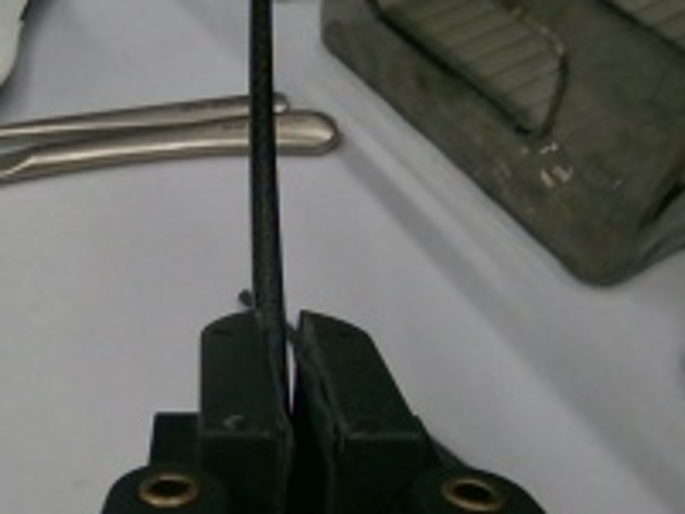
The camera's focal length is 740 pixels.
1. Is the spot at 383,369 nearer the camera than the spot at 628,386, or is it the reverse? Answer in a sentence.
Between the spot at 383,369 and the spot at 628,386, the one that comes first in depth is the spot at 383,369.
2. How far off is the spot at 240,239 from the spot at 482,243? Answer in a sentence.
The spot at 482,243 and the spot at 240,239 are 0.073 m apart.
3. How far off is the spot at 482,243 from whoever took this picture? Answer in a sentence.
In this image, the depth of the spot at 482,243 is roughly 0.236 m.
